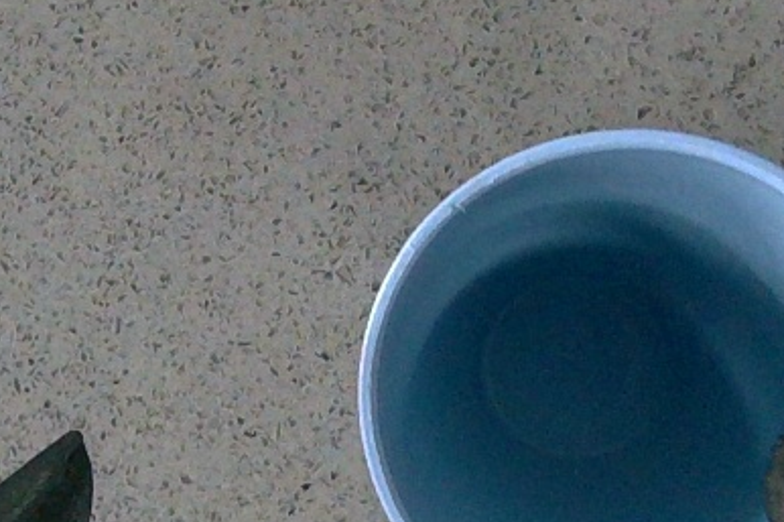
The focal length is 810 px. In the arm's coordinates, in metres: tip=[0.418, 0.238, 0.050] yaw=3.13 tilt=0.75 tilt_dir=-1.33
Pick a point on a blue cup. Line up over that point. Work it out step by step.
Blue cup: at (608, 321)
Spot straight below the gripper: (434, 461)
Error right in the picture ≈ 0.037 m
Error up in the picture ≈ 0.035 m
Picture right, in the arm's axes = (cos(yaw), sin(yaw)) = (cos(3.13), sin(3.13)) = (-1.000, 0.012)
Picture up, in the arm's axes = (-sin(yaw), cos(yaw)) = (-0.012, -1.000)
Move = error right × picture right + error up × picture up = 0.037 × (-1.000, 0.012) + 0.035 × (-0.012, -1.000) = (-0.037, -0.035) m
Target = tip + move = (0.418, 0.238) + (-0.037, -0.035) = (0.381, 0.203) m
Distance to move = √((-0.037)² + (-0.035)²) = 0.051 m
Lined up to begin with (within 0.02 m)? 0.051 ≥ 0.02, so no
